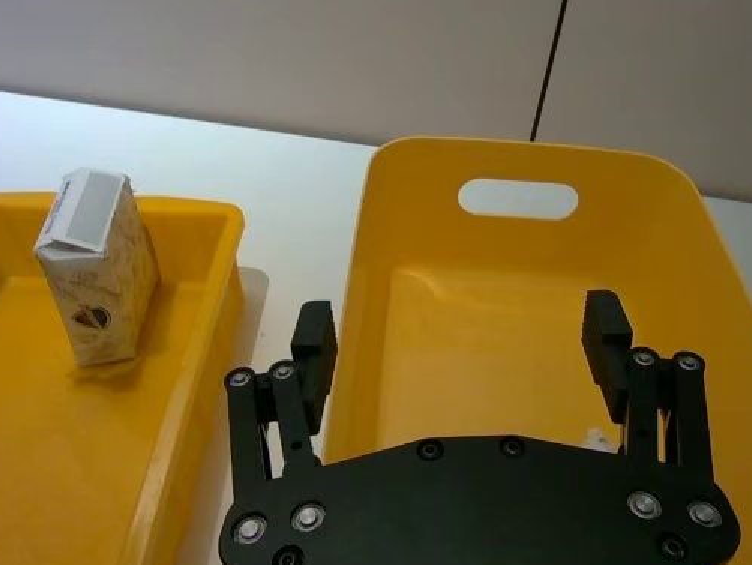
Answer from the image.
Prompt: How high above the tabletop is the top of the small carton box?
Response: roughly 4.6 inches

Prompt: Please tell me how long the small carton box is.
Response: roughly 4.5 inches

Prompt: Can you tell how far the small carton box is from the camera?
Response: roughly 11.6 inches

